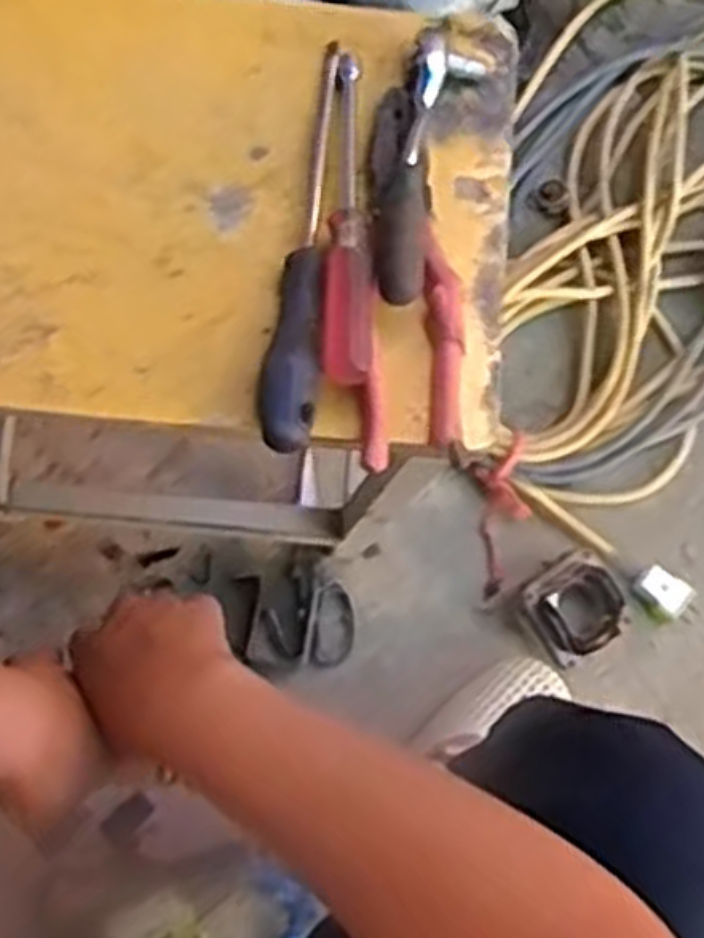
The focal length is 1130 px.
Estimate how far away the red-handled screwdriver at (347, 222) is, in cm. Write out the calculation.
Edge pixels: (347, 51), (347, 387)
Real span across the line of sight ≈ 16.5 cm
Span in the image = 387 − 51 = 336 px
Distance = focal length × real span ÷ span in the image = 1130 × 16.5 ÷ 336 = 55.5 cm
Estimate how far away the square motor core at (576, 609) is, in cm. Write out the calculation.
Edge pixels: (534, 640), (613, 574)
Real span across the line of sight ≈ 8.9 cm
Span in the image = √((613 − 534)² + (640 − 574)²) = 103 px
Distance = focal length × real span ÷ span in the image = 1130 × 8.9 ÷ 103 = 97.6 cm
